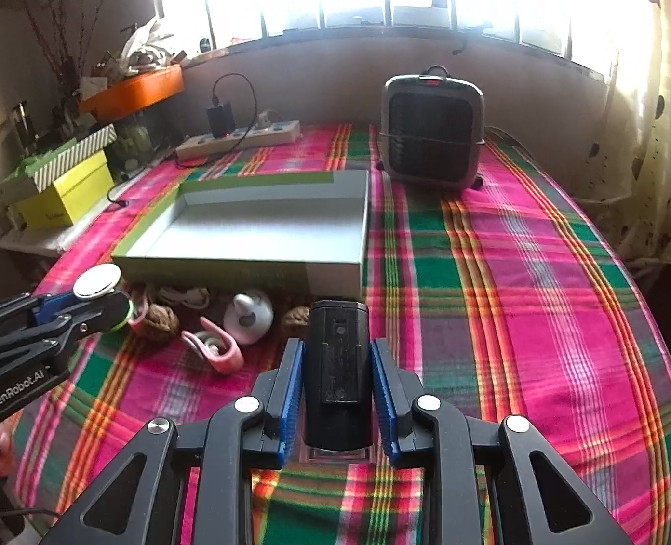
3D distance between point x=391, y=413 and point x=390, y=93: 31.3 cm.
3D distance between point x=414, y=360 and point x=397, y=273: 7.8 cm.
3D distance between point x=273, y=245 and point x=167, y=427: 22.0 cm.
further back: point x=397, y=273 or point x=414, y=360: Point x=397, y=273.
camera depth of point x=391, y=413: 7.5 cm.
